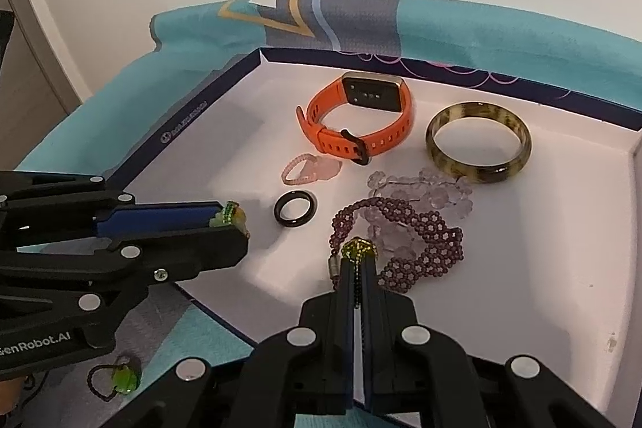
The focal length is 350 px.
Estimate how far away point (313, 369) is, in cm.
7.3
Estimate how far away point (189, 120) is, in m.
0.24
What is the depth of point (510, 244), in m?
0.15
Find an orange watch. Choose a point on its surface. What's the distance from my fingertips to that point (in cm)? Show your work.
Where the fingertips would meet: pixel (356, 278), depth ≈ 12.9 cm
Orange watch: pixel (359, 89), depth ≈ 22.6 cm
Ahead = object depth - fingertip depth = 22.6 - 12.9 = 9.7 cm
Right of the fingertips ≈ 0.3 cm
Down from the fingertips ≈ -9.7 cm
Total distance = sqrt(ahead^2 + right^2 + down^2) = sqrt(9.7^2 + 0.3^2 + (-9.7)^2) = 13.7 cm
